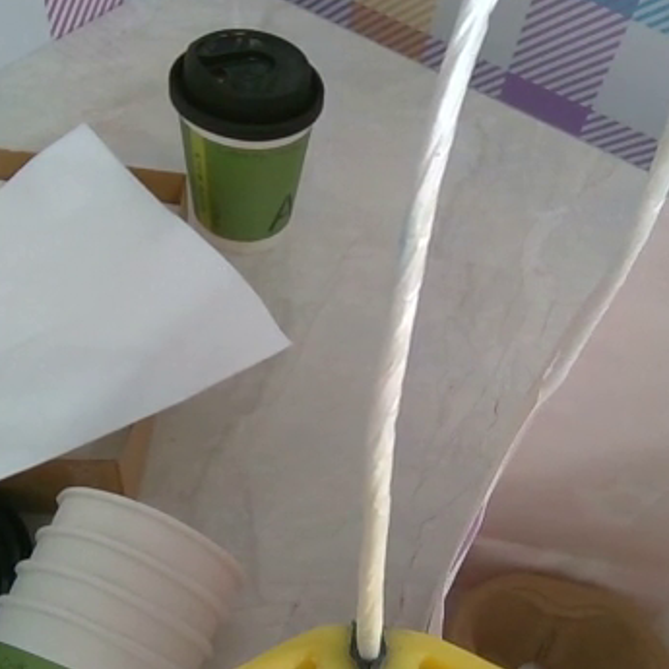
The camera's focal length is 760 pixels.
Prompt: Sliding the camera sideways to centre the cardboard tray at 109,464, which way should it move, left or right?
Options: right | left
Response: left

Prompt: To drag the cardboard tray at 109,464 toward the middle of the image, which side of it do you hold, right or left?
Options: right | left
Response: right

